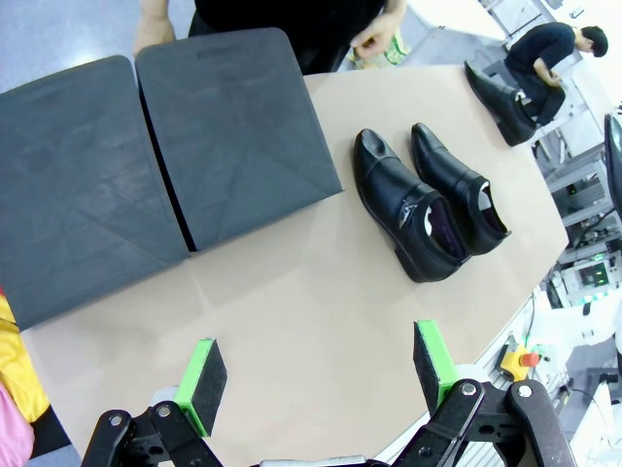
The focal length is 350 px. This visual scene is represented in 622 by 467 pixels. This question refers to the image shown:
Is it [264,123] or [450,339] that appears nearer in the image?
[264,123]

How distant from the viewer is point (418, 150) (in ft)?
2.050

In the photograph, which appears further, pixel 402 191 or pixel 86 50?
pixel 86 50

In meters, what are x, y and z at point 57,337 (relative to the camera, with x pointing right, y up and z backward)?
(-0.302, -0.114, -0.328)

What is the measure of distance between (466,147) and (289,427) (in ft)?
2.190

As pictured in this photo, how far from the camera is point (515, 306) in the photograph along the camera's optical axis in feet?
2.184

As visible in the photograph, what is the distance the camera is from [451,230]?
1.723 ft

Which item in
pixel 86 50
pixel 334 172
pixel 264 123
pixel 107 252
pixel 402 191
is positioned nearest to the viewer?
pixel 107 252

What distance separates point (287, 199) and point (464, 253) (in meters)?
0.282

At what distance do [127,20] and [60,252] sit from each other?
1.867 metres

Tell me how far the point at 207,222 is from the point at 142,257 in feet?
0.269

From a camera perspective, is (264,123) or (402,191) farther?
(402,191)

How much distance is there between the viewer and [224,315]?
1.392 ft

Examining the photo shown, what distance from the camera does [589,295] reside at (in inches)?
85.54

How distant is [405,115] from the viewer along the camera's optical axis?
665mm

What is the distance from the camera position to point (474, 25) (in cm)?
116.9

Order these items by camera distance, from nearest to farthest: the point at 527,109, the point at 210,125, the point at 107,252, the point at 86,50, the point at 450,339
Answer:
the point at 107,252 → the point at 210,125 → the point at 450,339 → the point at 527,109 → the point at 86,50

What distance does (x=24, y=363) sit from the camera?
0.578m

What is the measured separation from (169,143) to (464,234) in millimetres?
465

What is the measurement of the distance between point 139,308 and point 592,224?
109.90 inches

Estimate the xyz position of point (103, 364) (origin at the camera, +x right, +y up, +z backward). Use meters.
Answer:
(-0.246, -0.145, -0.345)

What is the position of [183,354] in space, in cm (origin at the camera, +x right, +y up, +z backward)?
(-15.6, -13.7, -39.0)

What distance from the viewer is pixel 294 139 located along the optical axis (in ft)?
1.442
